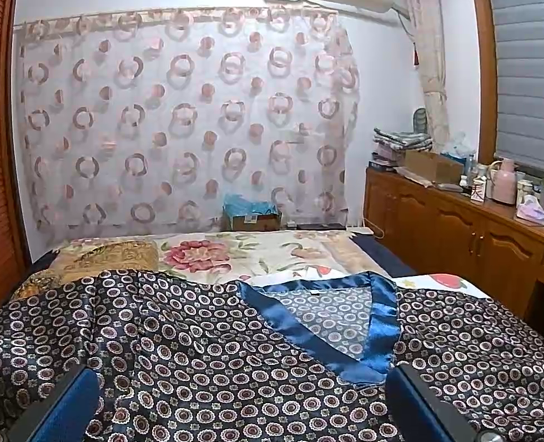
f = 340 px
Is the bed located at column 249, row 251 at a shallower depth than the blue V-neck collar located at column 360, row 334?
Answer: No.
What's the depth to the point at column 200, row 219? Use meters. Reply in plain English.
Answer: About 2.25 meters from the camera.
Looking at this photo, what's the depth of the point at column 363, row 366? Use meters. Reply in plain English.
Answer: 0.34 meters from the camera.
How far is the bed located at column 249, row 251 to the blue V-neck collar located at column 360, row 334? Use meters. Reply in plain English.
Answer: roughly 1.03 meters
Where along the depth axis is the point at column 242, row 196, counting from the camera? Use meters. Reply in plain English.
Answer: The point at column 242, row 196 sits about 2.28 meters away.
